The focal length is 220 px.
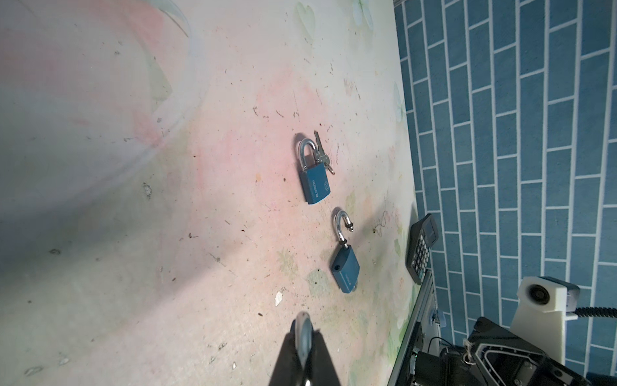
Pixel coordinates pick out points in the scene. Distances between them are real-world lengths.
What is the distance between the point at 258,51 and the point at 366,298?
340 millimetres

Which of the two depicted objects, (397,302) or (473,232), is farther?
(473,232)

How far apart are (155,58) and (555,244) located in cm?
81.7

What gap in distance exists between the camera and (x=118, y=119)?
12.4 cm

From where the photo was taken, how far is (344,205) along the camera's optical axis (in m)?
0.32

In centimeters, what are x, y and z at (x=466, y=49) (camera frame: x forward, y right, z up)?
(55.6, 36.5, 30.7)

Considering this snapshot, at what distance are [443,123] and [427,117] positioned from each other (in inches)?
1.69

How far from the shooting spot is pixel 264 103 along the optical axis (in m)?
0.21

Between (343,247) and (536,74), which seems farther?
(536,74)

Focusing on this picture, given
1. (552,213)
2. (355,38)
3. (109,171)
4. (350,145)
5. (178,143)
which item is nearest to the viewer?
(109,171)

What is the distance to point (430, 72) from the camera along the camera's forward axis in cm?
60.6

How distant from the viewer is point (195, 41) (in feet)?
0.54

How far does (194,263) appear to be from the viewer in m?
0.15

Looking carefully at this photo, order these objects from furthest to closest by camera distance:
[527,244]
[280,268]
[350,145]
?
[527,244]
[350,145]
[280,268]

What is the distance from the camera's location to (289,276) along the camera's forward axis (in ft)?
0.71

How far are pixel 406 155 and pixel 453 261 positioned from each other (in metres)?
0.37

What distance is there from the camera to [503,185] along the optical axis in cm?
57.3

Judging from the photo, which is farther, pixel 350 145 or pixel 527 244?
pixel 527 244

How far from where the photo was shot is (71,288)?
101mm

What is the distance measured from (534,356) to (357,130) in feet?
1.08

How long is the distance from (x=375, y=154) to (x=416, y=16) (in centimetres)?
41.2

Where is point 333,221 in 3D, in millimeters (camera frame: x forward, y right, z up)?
(288, 31, -37)

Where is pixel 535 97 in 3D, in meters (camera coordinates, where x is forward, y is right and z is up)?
(0.509, 0.484, 0.187)
